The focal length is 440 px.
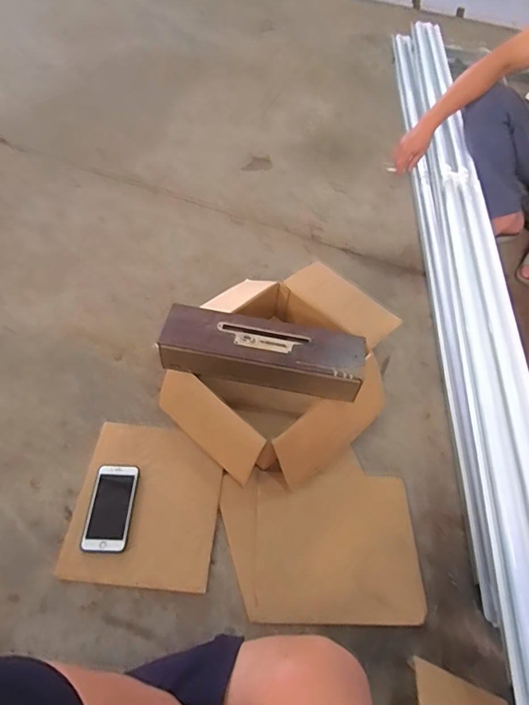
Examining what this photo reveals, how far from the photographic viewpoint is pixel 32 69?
68.41 inches

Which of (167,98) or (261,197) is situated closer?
(261,197)

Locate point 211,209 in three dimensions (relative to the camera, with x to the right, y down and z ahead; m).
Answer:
(-0.161, -0.434, 1.326)

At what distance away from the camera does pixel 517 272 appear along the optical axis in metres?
1.335

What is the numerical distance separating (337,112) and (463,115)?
2.443 ft

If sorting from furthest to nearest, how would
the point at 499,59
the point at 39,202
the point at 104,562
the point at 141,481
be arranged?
1. the point at 39,202
2. the point at 499,59
3. the point at 141,481
4. the point at 104,562

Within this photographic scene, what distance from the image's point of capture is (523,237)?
1.475m

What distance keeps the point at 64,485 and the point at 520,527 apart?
31.66 inches

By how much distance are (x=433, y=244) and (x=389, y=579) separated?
2.825 ft

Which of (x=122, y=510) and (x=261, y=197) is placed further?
(x=261, y=197)

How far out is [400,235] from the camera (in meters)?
1.414

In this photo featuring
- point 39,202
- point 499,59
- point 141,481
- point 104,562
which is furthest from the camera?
point 39,202

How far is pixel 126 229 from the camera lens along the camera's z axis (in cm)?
128.3

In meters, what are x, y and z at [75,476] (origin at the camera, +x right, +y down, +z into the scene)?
(-0.374, 0.246, 0.867)

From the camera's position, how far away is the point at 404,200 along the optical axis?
1.527m

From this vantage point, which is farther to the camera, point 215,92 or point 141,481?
point 215,92

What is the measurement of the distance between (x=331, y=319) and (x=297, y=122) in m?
1.172

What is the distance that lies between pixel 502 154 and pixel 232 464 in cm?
120.5

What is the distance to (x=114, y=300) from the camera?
1.160 meters

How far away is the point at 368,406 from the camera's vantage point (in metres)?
0.891

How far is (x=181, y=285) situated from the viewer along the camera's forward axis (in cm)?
119.4

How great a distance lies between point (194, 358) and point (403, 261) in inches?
32.38

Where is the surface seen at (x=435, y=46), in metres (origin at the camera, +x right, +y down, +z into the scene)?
(0.798, -1.432, 2.048)
